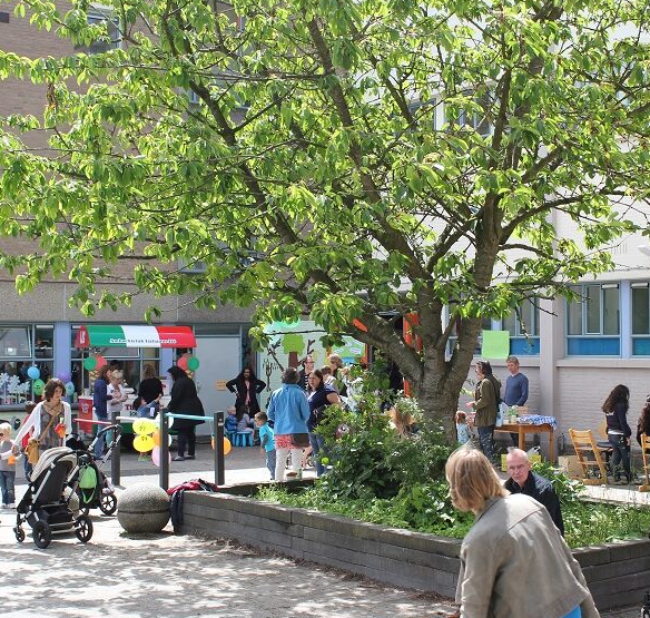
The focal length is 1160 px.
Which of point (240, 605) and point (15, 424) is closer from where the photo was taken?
point (240, 605)

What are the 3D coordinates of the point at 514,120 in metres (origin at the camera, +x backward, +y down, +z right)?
(-10.65, -1.73, 1.75)

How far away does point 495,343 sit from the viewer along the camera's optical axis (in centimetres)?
2274

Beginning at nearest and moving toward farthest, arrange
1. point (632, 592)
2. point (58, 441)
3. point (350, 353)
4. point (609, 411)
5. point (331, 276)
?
point (632, 592)
point (331, 276)
point (58, 441)
point (609, 411)
point (350, 353)

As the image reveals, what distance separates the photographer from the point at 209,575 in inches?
438

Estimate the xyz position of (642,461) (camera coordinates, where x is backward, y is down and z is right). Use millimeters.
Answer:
(-19452, 2568, 5351)

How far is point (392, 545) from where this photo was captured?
10317mm

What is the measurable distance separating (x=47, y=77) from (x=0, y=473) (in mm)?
6055

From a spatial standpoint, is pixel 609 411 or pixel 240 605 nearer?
pixel 240 605

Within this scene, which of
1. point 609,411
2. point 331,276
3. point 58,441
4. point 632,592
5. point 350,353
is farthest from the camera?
point 350,353

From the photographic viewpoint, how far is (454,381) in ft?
40.4

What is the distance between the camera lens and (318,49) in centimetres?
1174

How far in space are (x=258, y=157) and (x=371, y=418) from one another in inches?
131

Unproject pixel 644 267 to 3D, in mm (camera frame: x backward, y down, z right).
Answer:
(-20776, -741, 5759)

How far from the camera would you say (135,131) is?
43.3 feet

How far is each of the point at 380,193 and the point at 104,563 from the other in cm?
500

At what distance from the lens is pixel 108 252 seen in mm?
10736

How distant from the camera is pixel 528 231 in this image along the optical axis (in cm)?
1436

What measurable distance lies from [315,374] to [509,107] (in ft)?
20.9

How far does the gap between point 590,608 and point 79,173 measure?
827cm

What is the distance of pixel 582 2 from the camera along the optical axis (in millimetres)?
11495

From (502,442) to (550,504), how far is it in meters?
14.9

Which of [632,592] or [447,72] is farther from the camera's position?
[447,72]
